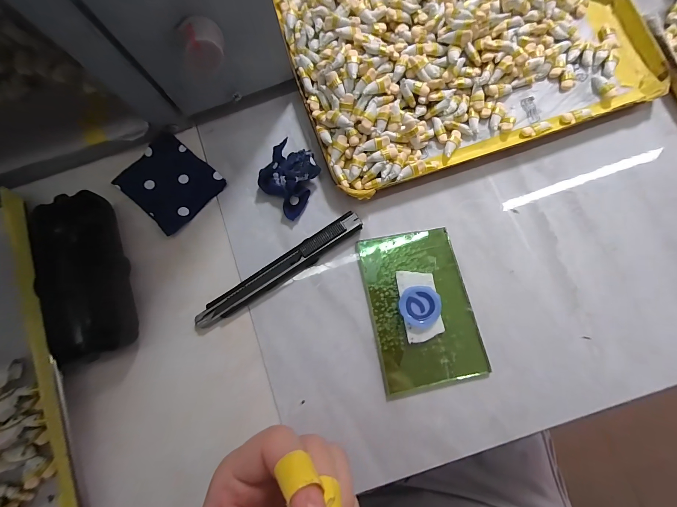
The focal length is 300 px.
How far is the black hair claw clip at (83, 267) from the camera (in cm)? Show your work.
Edge pixels: (61, 194), (99, 354)
Real size across the line of sight ≈ 11.7 cm
Apparent size = sqrt((99 - 61)^2 + (354 - 194)^2) = 164 px
Distance from the camera = focal length * real size / apparent size = 300 * 11.7 / 164 = 21.4 cm
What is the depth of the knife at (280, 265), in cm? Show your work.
Edge pixels: (195, 326), (359, 218)
Real size across the line of sight ≈ 14.0 cm
Apparent size = sqrt((359 - 195)^2 + (326 - 218)^2) = 196 px
Distance from the camera = focal length * real size / apparent size = 300 * 14.0 / 196 = 21.4 cm
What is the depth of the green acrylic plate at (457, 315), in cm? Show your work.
Edge pixels: (401, 233), (439, 386)
Real size across the line of sight ≈ 10.7 cm
Apparent size = sqrt((439 - 401)^2 + (386 - 233)^2) = 158 px
Distance from the camera = focal length * real size / apparent size = 300 * 10.7 / 158 = 20.3 cm
